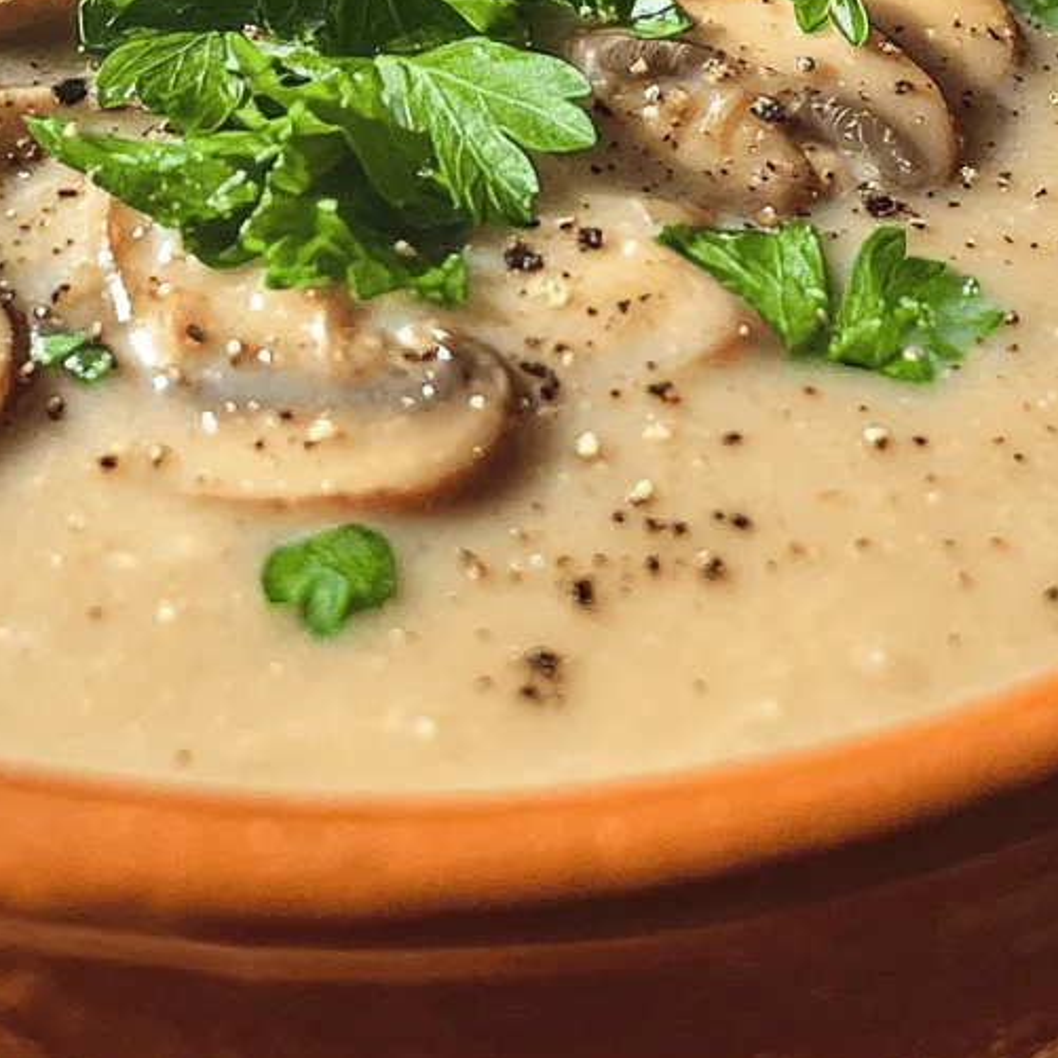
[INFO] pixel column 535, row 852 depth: 0.314 m
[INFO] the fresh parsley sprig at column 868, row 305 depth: 0.382 m
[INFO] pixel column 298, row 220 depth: 0.378 m
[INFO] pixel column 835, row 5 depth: 0.406 m
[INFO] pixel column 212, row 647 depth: 0.353 m
